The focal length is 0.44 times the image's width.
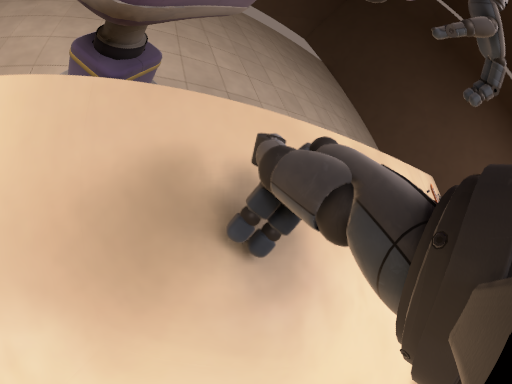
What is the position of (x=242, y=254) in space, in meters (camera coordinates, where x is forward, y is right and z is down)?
(0.153, -0.009, 0.044)

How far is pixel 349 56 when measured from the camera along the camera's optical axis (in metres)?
4.848

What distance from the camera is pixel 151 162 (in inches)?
5.48

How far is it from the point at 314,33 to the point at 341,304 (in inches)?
295.42

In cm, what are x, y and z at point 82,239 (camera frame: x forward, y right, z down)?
(9.2, -9.2, 2.5)

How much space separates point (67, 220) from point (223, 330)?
11.1 centimetres

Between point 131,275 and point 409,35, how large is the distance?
632.7 cm

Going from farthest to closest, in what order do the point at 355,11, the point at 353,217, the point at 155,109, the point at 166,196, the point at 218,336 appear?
the point at 355,11 > the point at 155,109 > the point at 166,196 > the point at 218,336 > the point at 353,217

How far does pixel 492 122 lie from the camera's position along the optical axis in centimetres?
250.6

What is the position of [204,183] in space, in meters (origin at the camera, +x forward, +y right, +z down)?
(0.160, -0.037, -0.006)

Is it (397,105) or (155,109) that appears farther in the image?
(397,105)

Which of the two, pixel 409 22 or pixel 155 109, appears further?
pixel 409 22

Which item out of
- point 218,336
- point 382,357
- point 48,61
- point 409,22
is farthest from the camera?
point 409,22

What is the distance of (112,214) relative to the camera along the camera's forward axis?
109 millimetres

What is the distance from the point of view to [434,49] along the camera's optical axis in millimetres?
3171

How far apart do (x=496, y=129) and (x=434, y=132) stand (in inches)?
58.80

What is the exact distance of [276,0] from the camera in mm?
4332

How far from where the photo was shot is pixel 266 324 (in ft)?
0.451

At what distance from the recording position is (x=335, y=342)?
16.6 cm

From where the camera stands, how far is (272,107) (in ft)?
7.212

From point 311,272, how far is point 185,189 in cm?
12.8

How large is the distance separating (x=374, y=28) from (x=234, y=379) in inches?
264.08

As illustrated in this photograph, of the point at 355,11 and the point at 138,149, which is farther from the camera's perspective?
the point at 355,11
